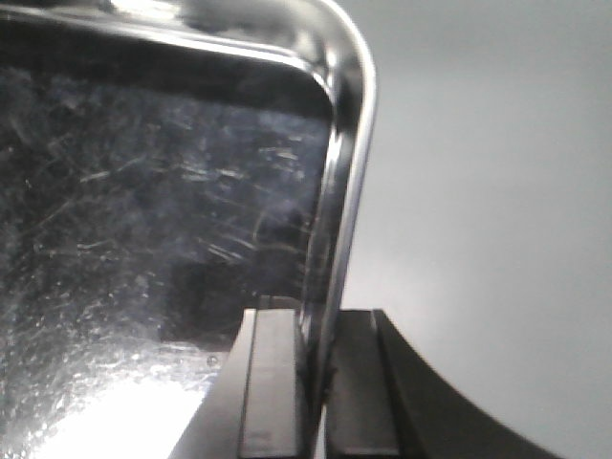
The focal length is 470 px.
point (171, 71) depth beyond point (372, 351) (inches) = 2
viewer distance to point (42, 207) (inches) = 6
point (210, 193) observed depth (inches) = 6
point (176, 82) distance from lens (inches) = 6
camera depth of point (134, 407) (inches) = 6
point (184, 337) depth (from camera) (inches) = 6
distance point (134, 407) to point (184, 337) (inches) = 1
